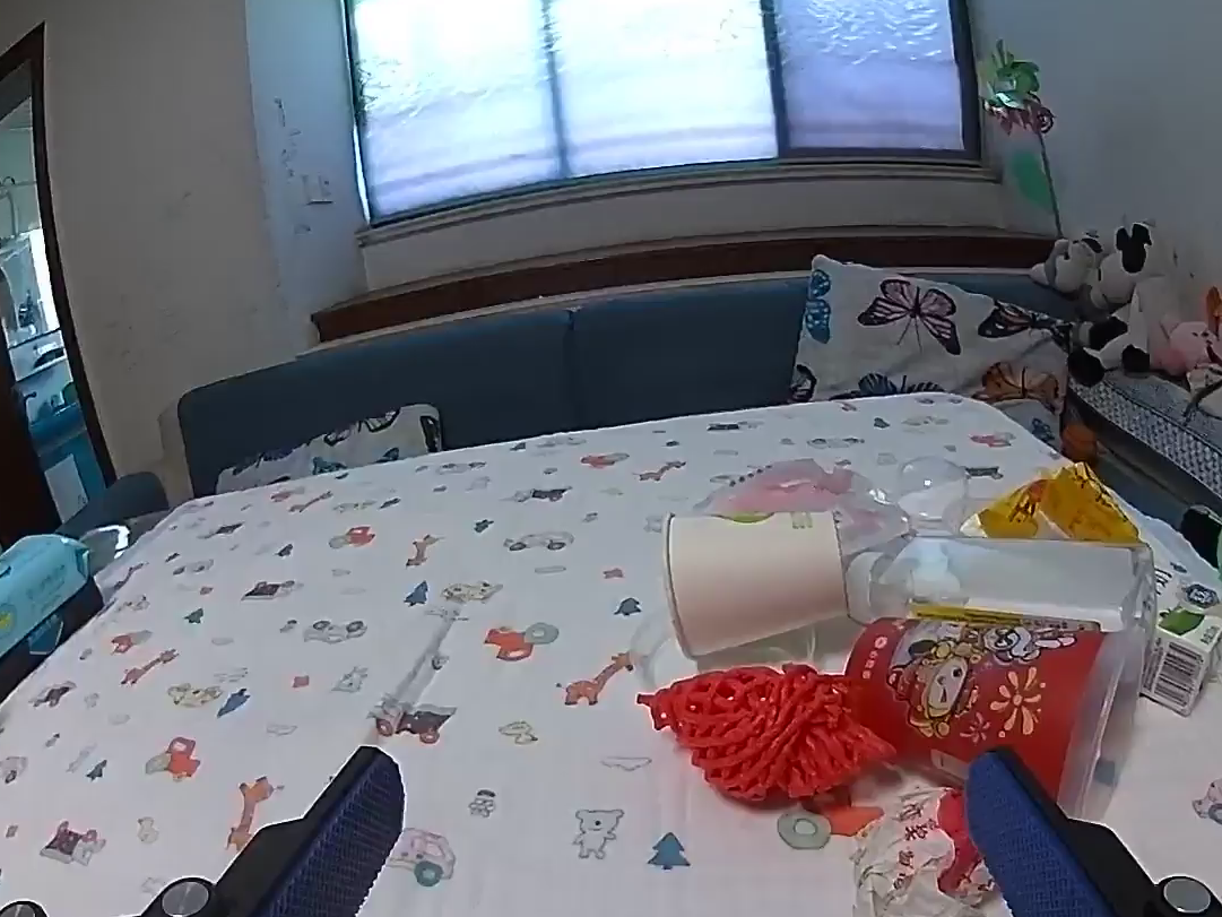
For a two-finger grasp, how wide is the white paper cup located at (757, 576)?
Roughly 8.2 centimeters.

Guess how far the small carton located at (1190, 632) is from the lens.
I'd say 26.5 centimeters.

